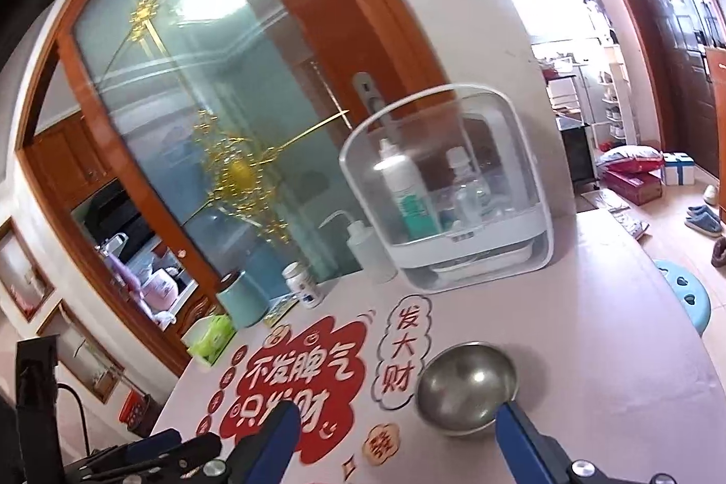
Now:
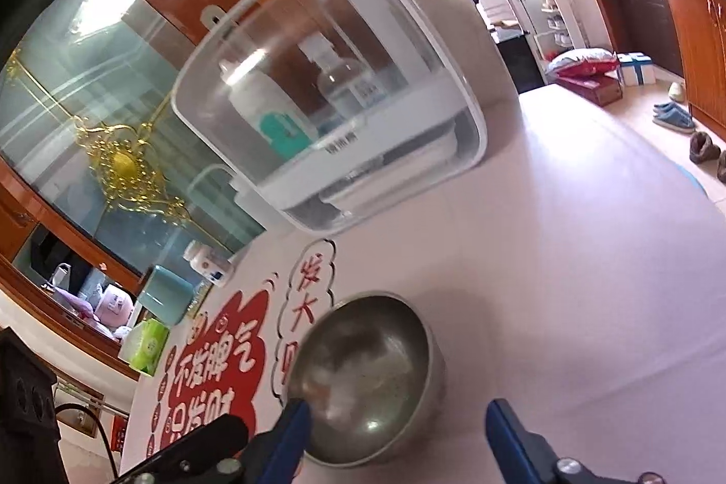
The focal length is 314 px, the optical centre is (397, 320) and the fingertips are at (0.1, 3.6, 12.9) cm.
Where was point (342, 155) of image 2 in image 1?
[460, 244]
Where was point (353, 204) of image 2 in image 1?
[453, 277]
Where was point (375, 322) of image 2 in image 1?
[486, 361]
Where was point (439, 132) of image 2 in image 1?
[524, 243]
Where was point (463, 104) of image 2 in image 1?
[544, 228]
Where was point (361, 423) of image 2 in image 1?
[475, 413]
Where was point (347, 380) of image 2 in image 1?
[466, 390]
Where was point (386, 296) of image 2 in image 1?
[491, 348]
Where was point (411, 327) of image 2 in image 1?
[509, 369]
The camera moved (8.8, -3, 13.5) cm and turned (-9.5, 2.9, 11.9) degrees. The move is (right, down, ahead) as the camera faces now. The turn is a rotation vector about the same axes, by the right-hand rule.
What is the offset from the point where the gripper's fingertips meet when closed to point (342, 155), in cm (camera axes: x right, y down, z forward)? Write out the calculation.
In image 1: (460, 244)
Lens distortion: too large to triangulate
Estimated depth ≈ 26.3 cm
Right of the camera ≈ -5.2 cm
Down from the camera ≈ -15.5 cm
Offset = (right, down, depth) − fingertips = (-5.2, -15.5, 26.3) − (0.1, 3.6, 12.9) = (-5.3, -19.1, 13.4) cm
If I closed now, would that point be between the fingertips? no
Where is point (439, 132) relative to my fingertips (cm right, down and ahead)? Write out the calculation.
In image 1: (524, 243)
Lens distortion: too large to triangulate
Estimated depth ≈ 25.8 cm
Right of the camera ≈ 3.9 cm
Down from the camera ≈ -17.9 cm
Offset = (right, down, depth) − fingertips = (3.9, -17.9, 25.8) − (0.1, 3.6, 12.9) = (3.8, -21.5, 12.9) cm
If I closed now, would that point be between the fingertips? no
